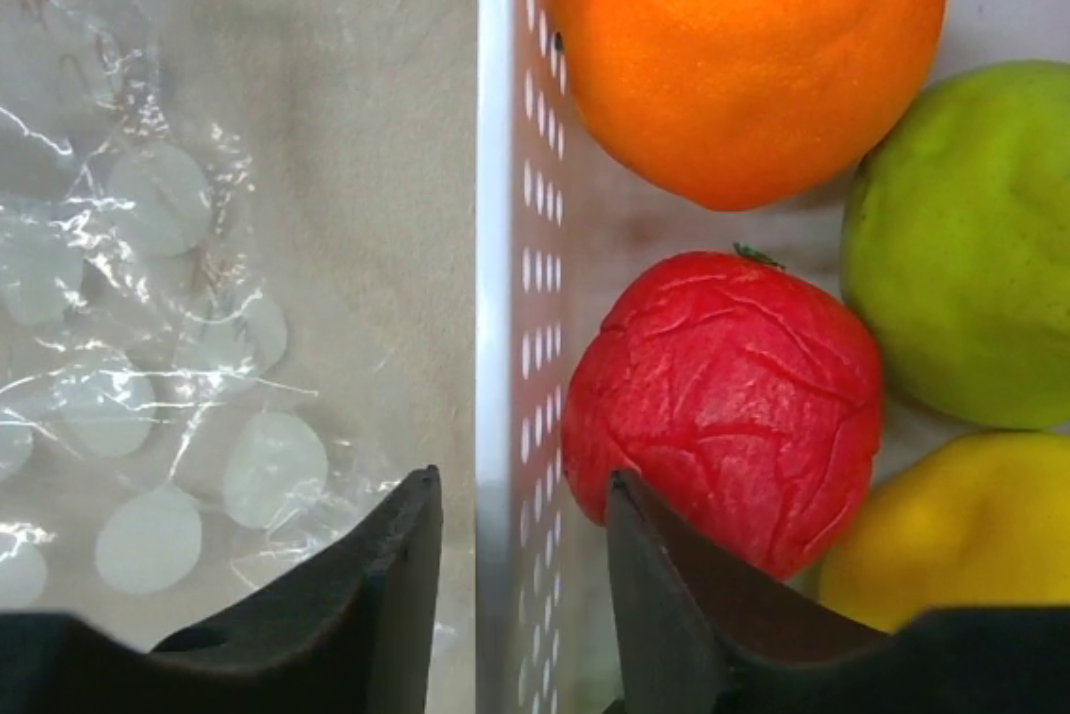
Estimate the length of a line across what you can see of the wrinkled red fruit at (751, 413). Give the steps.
Physical span ≈ 5.8 cm
Edges: (580, 362), (875, 451)
Span in the image = sqrt((875 - 580)^2 + (451 - 362)^2) = 308 px
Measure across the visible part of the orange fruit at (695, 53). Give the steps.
Physical span ≈ 6.4 cm
Edges: (565, 53), (935, 53)
Span in the image = 935 - 565 = 370 px
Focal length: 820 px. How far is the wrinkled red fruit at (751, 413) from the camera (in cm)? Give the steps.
Distance = focal length * physical span / span in the image = 820 * 5.8 / 308 = 15.4 cm
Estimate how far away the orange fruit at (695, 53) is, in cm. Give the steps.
Distance = focal length * physical span / span in the image = 820 * 6.4 / 370 = 14.2 cm
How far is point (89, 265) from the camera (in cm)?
22.6
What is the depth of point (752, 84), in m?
0.135
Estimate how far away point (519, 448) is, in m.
0.141
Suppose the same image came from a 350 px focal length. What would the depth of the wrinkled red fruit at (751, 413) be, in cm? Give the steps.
Distance = focal length * physical span / span in the image = 350 * 5.8 / 308 = 6.6 cm
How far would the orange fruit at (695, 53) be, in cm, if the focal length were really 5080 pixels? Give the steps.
Distance = focal length * physical span / span in the image = 5080 * 6.4 / 370 = 87.9 cm
